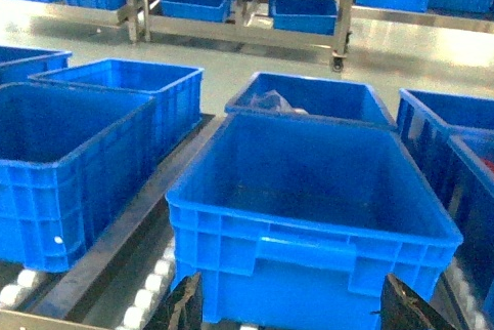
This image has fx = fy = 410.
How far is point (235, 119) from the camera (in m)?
0.81
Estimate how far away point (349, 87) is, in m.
1.22
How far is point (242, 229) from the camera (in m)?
0.44
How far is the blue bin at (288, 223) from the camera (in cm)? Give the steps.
True size ~ 30.6 cm
Edges: (170, 212), (460, 240)
Size in pixels = sqrt((460 - 170)**2 + (240 - 212)**2) = 291 px
Depth = focal length * true size / size in pixels = 410 * 30.6 / 291 = 43.1 cm
